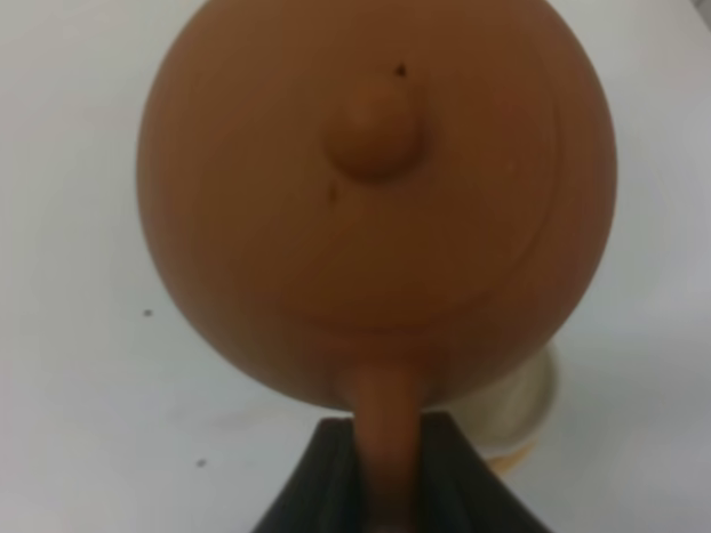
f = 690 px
Input: Figure out the depth difference between the spot at (696, 199) and the closer spot at (125, 234)
Use inches. A rough figure will do.
Output: About 2 in.
Input: Is distance camera to the spot at (194, 338) smaller than 21 in? Answer yes or no.
Output: Yes.
Input: which is deeper the spot at (631, 86) or the spot at (33, 487)
Output: The spot at (631, 86).
Input: Distance from camera to the spot at (188, 396): does it exceed 6 in? Answer yes or no.
Output: Yes.
Input: Could you work out the distance between the spot at (696, 199) and the spot at (125, 234) in inches? A rough figure will do.
Output: About 9 in.
Input: From the camera, how far is the spot at (40, 211) in inches? A rough figure will do.
Output: About 10 in.
Input: Checking: how far is the spot at (194, 338) from the spot at (631, 86) in inches? A rough figure will do.
Output: About 9 in.
